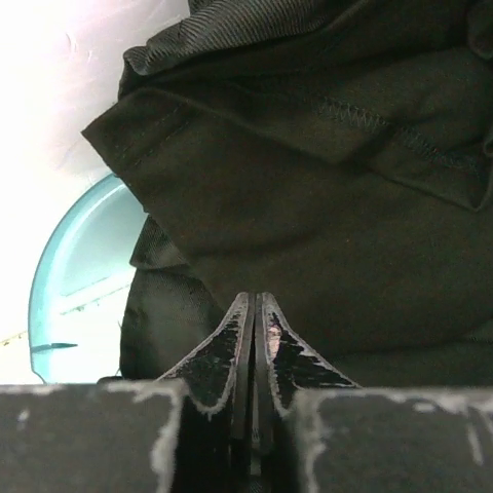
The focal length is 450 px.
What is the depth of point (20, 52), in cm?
15.2
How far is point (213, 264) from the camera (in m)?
0.200
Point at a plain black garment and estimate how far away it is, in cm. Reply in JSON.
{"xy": [380, 154], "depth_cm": 18.2}
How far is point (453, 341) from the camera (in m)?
0.189
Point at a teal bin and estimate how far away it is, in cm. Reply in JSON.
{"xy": [83, 276], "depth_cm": 23.3}
